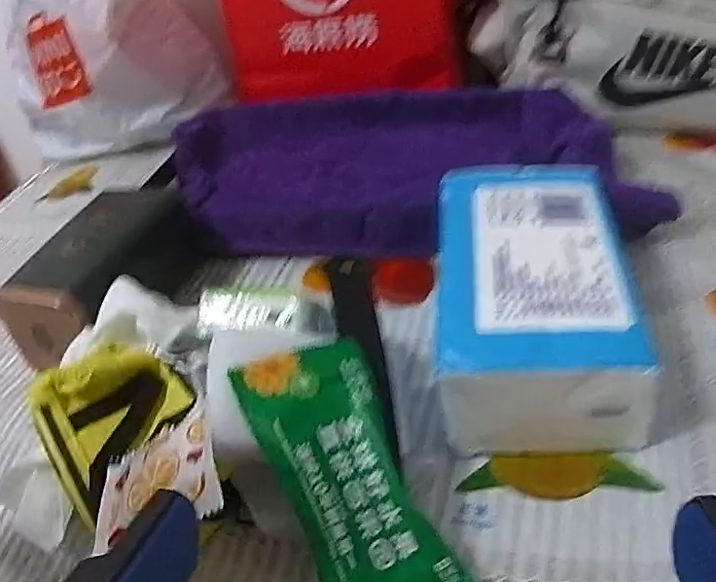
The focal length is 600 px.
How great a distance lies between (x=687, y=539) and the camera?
90 mm

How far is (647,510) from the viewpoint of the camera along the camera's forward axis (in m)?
0.211

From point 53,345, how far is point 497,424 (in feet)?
0.822

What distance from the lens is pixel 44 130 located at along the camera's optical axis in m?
0.626

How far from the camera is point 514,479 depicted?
237mm

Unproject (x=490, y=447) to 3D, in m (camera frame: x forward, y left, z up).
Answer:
(0.246, -0.056, -0.067)

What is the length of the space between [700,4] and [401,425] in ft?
1.446

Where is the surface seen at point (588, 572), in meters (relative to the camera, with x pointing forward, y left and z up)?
(0.196, -0.085, -0.106)

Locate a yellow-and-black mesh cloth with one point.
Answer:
[107, 418]

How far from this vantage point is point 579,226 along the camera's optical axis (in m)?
0.277

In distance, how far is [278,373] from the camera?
0.742ft

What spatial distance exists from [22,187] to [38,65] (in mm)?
147

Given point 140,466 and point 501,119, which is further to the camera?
point 501,119

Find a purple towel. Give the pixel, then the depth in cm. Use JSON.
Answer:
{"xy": [384, 165], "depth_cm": 47.8}

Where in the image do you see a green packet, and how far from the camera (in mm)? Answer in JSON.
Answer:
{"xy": [365, 506], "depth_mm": 206}

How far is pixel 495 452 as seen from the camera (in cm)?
24.8

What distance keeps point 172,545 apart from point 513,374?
6.01 inches

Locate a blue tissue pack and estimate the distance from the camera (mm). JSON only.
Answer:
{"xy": [540, 302], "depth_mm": 238}

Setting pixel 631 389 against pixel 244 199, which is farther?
pixel 244 199

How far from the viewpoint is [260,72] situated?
23.04 inches
